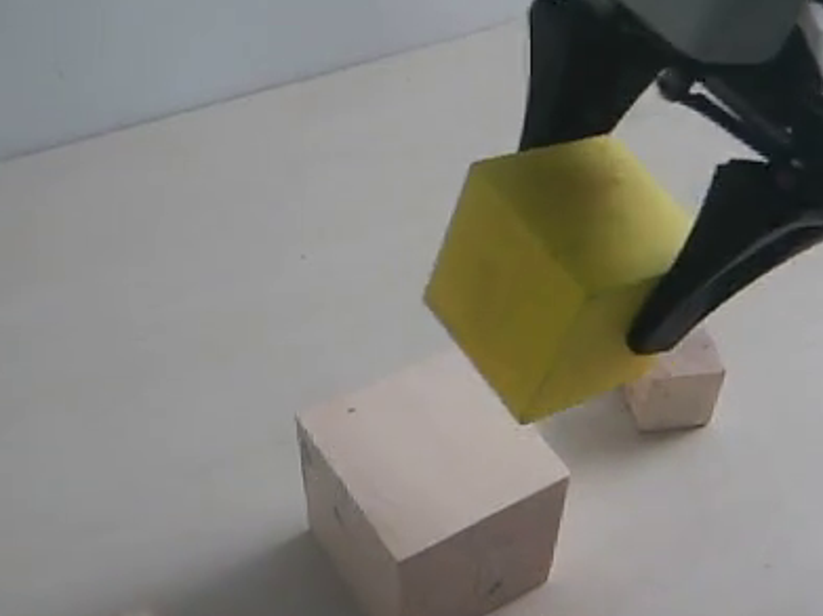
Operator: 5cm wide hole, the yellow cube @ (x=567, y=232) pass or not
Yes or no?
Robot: No
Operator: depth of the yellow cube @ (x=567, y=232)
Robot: Approximately 0.281m
